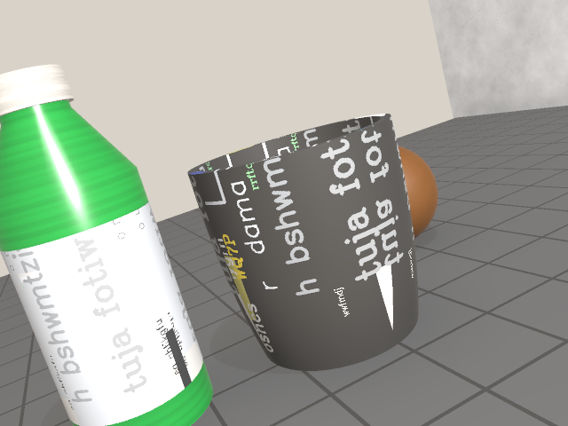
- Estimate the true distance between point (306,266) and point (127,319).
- approximately 69 millimetres
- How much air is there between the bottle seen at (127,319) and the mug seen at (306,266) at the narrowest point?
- approximately 20 millimetres
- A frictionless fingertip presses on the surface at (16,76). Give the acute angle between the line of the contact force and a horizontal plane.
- approximately 0 degrees
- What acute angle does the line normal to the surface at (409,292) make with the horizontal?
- approximately 9 degrees
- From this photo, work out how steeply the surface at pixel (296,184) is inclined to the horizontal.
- approximately 90 degrees
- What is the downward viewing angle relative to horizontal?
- approximately 12 degrees
